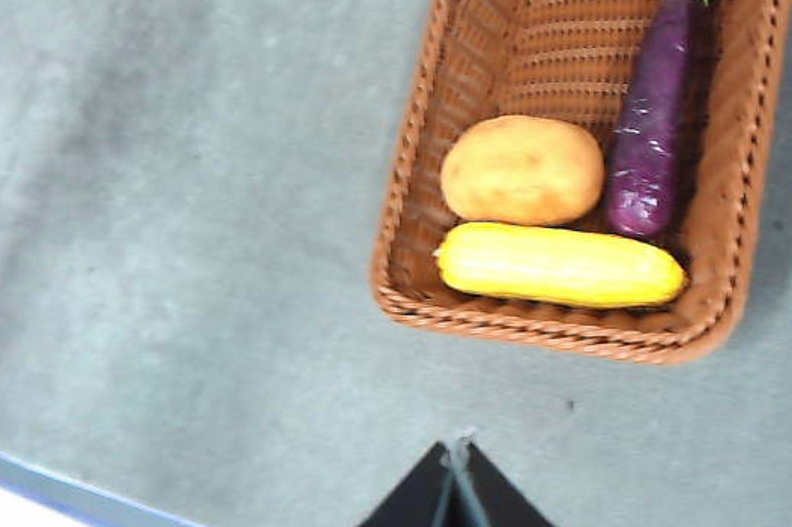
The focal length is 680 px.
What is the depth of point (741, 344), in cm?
36.3
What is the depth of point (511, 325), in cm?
33.6
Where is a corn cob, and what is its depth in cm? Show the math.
Position in the image: (561, 268)
Endpoints: (436, 252), (685, 282)
Size in pixels = sqrt((685 - 436)**2 + (282 - 252)**2) = 251 px
Actual size ~ 13.3 cm
Distance = focal length * actual size / size in pixels = 680 * 13.3 / 251 = 36.0 cm
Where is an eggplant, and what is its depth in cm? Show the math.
Position in the image: (655, 123)
Endpoints: (624, 105), (682, 113)
Size in pixels = sqrt((682 - 624)**2 + (113 - 105)**2) = 59 px
Actual size ~ 3.0 cm
Distance = focal length * actual size / size in pixels = 680 * 3.0 / 59 = 34.6 cm
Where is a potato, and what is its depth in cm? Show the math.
Position in the image: (520, 170)
Endpoints: (441, 163), (603, 177)
Size in pixels = sqrt((603 - 441)**2 + (177 - 163)**2) = 163 px
Actual size ~ 8.8 cm
Distance = focal length * actual size / size in pixels = 680 * 8.8 / 163 = 36.7 cm
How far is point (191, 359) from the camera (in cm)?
47.4
